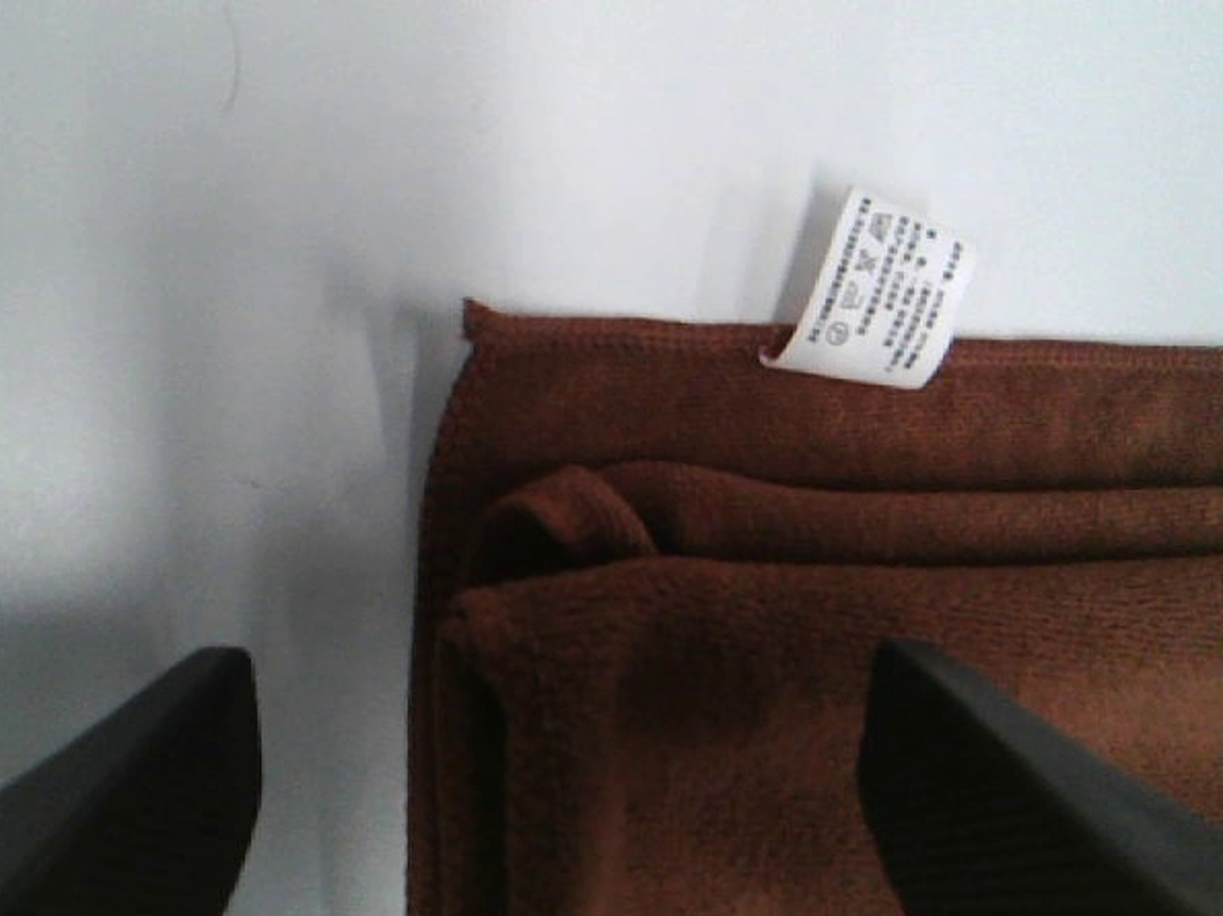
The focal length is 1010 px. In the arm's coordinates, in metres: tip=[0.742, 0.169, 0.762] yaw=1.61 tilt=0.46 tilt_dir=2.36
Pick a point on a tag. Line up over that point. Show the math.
Tag: pixel (876, 287)
Spot straight below the gripper: (483, 651)
Error right in the picture ≈ 0.059 m
Error up in the picture ≈ 0.056 m
Picture right, in the arm's axes = (cos(yaw), sin(yaw)) = (cos(1.61), sin(1.61)) = (-0.039, 0.999)
Picture up, in the arm's axes = (-sin(yaw), cos(yaw)) = (-0.999, -0.039)
Move = error right × picture right + error up × picture up = 0.059 × (-0.039, 0.999) + 0.056 × (-0.999, -0.039) = (-0.058, 0.057) m
Target = tip + move = (0.742, 0.169) + (-0.058, 0.057) = (0.684, 0.226) m
Distance to move = √((-0.058)² + 0.057²) = 0.081 m
Lined up already (within 0.02 m)? 0.081 ≥ 0.02, so no
